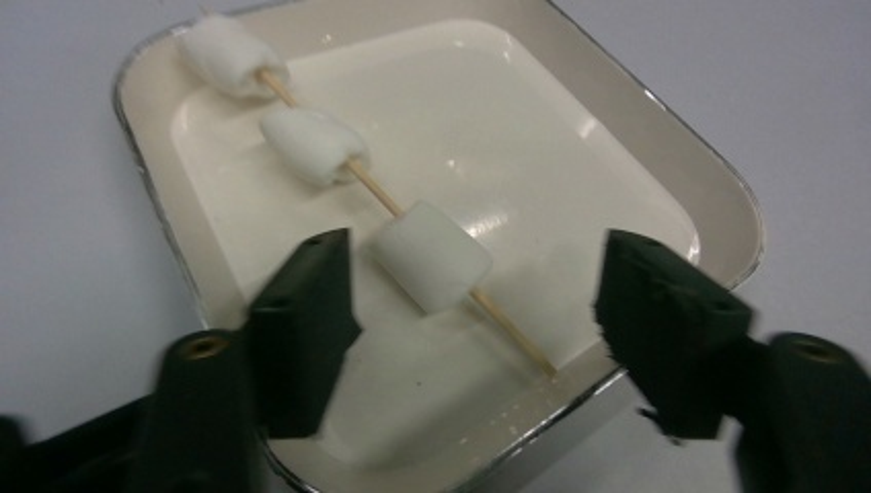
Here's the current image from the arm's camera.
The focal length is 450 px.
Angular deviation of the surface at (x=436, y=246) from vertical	80°
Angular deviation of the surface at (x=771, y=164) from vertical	90°
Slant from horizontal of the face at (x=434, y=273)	30°
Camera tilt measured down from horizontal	60°
